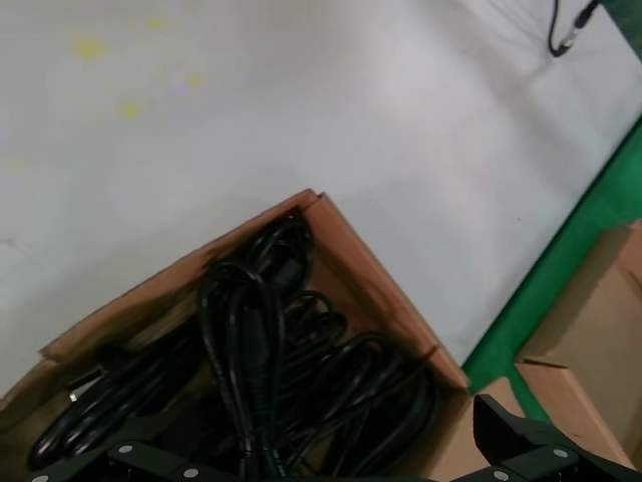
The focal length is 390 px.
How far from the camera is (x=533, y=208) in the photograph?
0.47 meters

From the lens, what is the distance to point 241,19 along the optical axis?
355 mm

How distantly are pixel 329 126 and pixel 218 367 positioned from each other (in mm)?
244

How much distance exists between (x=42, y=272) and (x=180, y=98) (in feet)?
0.52

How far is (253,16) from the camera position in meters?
0.36

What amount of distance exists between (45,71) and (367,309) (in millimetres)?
286

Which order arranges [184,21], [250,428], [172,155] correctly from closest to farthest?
[250,428]
[172,155]
[184,21]

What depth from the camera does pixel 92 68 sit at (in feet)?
0.92

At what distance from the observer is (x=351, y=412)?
24.3 cm

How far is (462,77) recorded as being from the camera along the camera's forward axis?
486 mm

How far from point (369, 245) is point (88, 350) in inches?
8.89

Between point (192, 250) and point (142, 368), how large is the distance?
93mm

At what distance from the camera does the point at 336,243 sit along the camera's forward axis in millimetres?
292

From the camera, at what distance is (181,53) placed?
31.7 centimetres

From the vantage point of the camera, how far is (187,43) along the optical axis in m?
0.32

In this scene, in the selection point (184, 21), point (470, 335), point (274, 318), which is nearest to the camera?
point (274, 318)

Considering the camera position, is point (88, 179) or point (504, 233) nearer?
point (88, 179)

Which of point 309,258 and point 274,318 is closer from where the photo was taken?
point 274,318

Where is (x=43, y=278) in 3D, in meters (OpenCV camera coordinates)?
(-0.168, 0.022, 0.234)

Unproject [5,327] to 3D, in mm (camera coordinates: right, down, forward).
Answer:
(-180, 48, 220)

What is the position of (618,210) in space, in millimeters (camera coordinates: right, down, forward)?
(379, -42, 499)

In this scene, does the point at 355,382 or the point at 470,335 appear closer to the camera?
the point at 355,382

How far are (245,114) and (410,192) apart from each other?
174 mm
